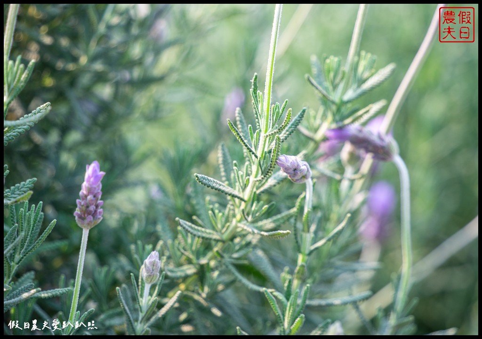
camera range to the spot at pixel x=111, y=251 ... 360 mm
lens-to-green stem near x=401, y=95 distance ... 324 mm
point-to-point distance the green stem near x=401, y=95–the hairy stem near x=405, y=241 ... 69 mm
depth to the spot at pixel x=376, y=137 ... 317 mm
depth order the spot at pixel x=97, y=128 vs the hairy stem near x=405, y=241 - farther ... the spot at pixel x=97, y=128
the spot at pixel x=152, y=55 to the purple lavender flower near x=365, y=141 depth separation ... 86 mm
